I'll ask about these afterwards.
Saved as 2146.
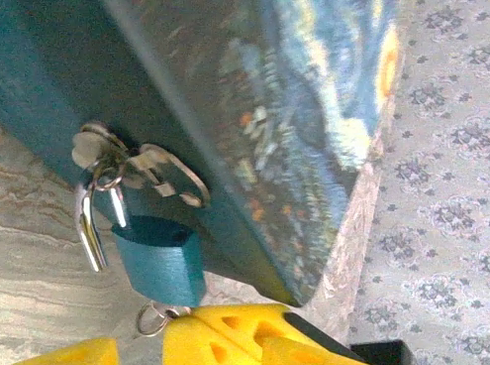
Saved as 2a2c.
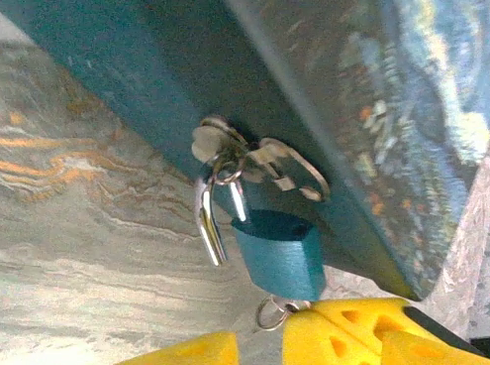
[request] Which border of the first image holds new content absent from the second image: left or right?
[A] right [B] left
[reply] A
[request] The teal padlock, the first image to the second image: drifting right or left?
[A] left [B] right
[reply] B
